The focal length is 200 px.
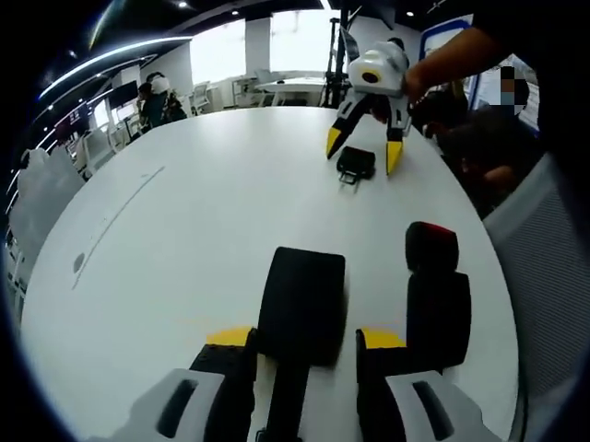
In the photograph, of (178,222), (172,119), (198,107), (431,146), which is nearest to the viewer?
(178,222)

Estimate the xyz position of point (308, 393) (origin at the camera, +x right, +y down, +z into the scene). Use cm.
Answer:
(0.3, 10.4, 9.8)

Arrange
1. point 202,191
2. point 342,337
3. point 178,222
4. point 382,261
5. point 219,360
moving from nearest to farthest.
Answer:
point 219,360 → point 342,337 → point 382,261 → point 178,222 → point 202,191

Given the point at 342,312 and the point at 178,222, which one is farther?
the point at 178,222

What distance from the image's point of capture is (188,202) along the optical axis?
0.727ft

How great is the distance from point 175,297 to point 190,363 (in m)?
0.06

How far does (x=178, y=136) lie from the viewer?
0.42 m

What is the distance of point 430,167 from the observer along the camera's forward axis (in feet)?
0.96

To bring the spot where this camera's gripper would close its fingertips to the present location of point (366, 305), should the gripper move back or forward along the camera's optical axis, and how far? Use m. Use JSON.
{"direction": "forward", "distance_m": 0.024}

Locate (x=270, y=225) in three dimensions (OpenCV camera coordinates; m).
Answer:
(-0.034, -0.010, 0.194)

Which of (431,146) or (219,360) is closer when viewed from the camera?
(219,360)

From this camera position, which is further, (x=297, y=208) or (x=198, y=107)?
(x=198, y=107)

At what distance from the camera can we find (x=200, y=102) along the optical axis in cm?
317.4

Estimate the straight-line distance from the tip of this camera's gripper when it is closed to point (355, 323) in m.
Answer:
0.04

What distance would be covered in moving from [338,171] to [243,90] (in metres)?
4.82

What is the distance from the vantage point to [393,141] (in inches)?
9.02

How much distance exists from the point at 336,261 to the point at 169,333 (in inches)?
5.79

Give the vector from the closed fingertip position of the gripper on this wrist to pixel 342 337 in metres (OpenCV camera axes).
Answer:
(0.023, 0.014, 0.009)

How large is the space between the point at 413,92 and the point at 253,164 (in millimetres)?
274

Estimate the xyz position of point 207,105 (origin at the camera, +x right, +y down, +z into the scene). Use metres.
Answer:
(-2.248, -3.026, 3.406)

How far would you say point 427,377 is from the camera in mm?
49

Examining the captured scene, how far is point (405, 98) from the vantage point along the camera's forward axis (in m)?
0.20

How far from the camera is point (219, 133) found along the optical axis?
1.275 feet

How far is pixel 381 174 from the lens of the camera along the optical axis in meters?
0.26

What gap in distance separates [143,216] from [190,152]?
7.54 inches

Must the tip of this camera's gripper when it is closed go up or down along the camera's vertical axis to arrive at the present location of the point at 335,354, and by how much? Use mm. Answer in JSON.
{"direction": "down", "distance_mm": 24}

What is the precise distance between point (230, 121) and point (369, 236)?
1.680 ft
